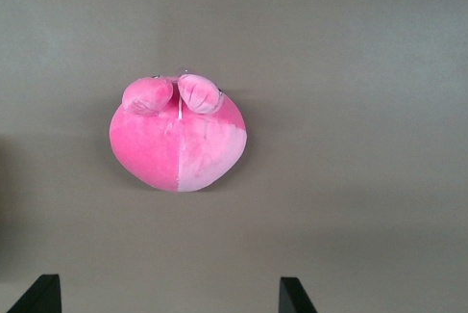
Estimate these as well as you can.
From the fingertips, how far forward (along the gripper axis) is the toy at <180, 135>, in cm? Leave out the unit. 29.5
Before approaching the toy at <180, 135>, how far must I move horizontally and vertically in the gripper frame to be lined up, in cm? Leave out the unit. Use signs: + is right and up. -0.9, 4.5
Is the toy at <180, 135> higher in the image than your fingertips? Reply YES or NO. YES
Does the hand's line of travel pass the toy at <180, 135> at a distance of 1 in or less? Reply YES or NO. NO
